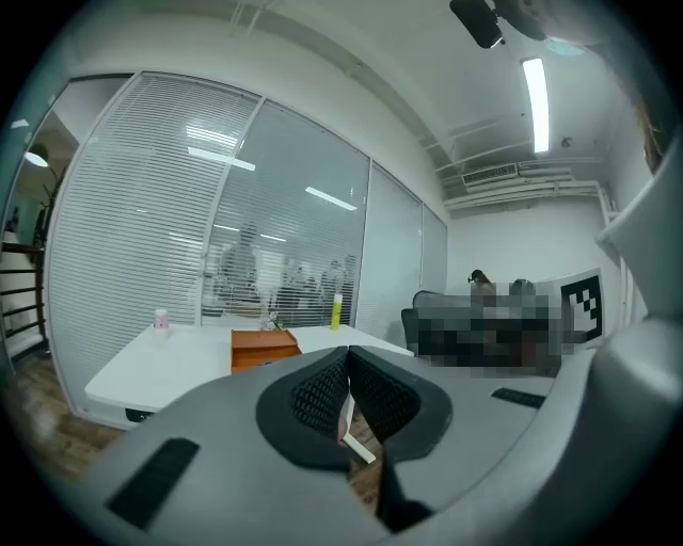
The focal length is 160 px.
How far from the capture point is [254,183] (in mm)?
817

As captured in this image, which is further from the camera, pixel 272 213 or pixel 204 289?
pixel 272 213

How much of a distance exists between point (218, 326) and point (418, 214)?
235.8 cm

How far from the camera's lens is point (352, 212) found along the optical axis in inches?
49.95

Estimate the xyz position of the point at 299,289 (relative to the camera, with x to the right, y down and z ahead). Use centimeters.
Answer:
(-28.0, 11.9, 101.2)

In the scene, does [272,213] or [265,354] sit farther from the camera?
[272,213]

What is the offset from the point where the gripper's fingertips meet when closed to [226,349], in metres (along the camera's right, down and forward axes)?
(-0.464, 0.254, 0.406)

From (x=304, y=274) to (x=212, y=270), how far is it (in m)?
0.539

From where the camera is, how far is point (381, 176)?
4.971ft

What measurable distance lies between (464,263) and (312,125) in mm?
3001

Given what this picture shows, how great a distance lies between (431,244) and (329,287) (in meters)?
1.843

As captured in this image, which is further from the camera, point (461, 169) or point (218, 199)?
point (461, 169)

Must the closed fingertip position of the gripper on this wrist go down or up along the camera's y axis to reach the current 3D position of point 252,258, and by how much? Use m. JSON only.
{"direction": "up", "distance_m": 0.124}

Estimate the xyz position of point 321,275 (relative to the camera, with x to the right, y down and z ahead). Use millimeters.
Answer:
(-147, 31, 1109)

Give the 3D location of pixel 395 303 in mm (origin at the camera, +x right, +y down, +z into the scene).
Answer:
(556, 343, 1645)

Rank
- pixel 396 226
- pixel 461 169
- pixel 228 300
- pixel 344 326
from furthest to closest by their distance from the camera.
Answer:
pixel 461 169 → pixel 396 226 → pixel 344 326 → pixel 228 300

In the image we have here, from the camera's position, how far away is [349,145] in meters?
1.247

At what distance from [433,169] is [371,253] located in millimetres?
2426

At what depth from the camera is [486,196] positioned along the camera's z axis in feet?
6.593

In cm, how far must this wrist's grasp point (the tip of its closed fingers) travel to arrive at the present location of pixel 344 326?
107.3

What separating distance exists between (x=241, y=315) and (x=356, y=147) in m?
1.632

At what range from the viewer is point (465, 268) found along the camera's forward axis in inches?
96.34

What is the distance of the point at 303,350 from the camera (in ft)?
2.188

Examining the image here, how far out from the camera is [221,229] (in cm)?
72.5

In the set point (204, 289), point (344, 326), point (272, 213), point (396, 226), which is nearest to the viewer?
point (204, 289)

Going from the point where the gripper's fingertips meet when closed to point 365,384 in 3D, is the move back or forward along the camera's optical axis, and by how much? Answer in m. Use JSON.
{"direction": "back", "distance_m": 0.029}

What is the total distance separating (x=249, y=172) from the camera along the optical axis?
78.9 cm
